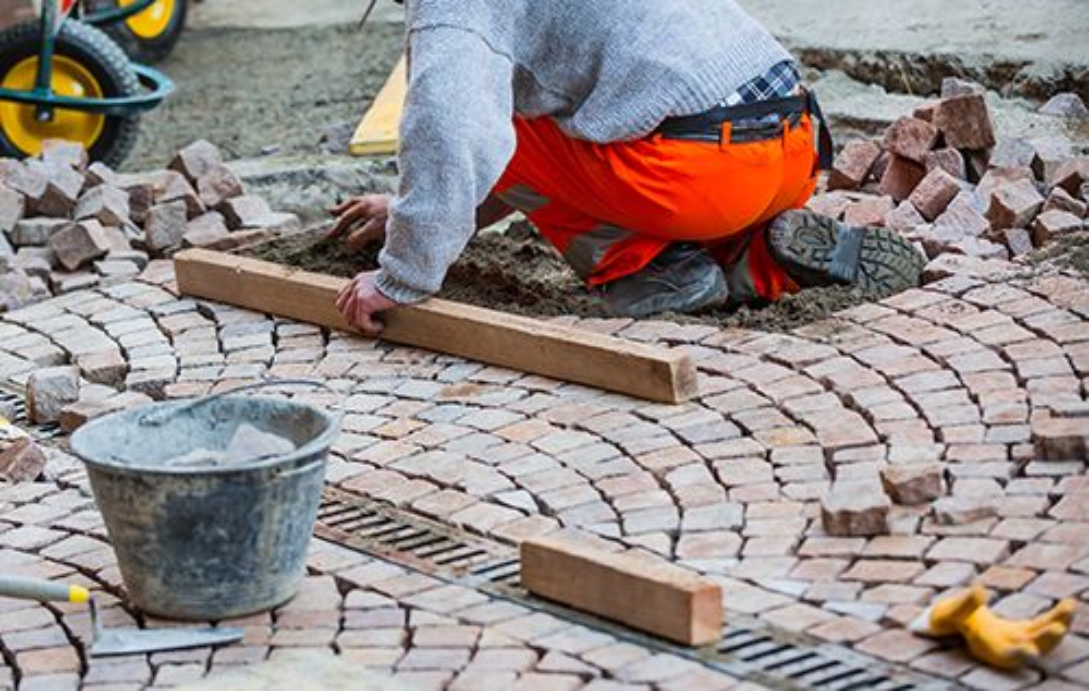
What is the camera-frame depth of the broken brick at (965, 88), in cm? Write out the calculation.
Edge pixels: (940, 91), (984, 88)
Actual size across the line of sight ≈ 15.6 cm
Size in pixels = √((984 - 940)² + (91 - 88)²) = 44 px
Focal length ≈ 2110 px
Distance from the camera = focal length · actual size / size in pixels = 2110 · 15.6 / 44 = 748.1 cm
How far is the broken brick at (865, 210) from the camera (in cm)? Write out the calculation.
Edge pixels: (845, 209), (892, 209)
Actual size across the line of sight ≈ 15.2 cm
Size in pixels = 892 - 845 = 47 px
Distance from the camera = focal length · actual size / size in pixels = 2110 · 15.2 / 47 = 682.4 cm
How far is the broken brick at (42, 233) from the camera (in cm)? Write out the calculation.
Edge pixels: (14, 226), (68, 223)
Actual size across the line of sight ≈ 19.0 cm
Size in pixels = √((68 - 14)² + (226 - 223)²) = 54 px
Distance from the camera = focal length · actual size / size in pixels = 2110 · 19.0 / 54 = 742.4 cm
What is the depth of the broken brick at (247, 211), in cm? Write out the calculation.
Edge pixels: (219, 211), (270, 207)
Actual size across the line of sight ≈ 18.2 cm
Size in pixels = √((270 - 219)² + (211 - 207)²) = 51 px
Distance from the camera = focal length · actual size / size in pixels = 2110 · 18.2 / 51 = 753.0 cm
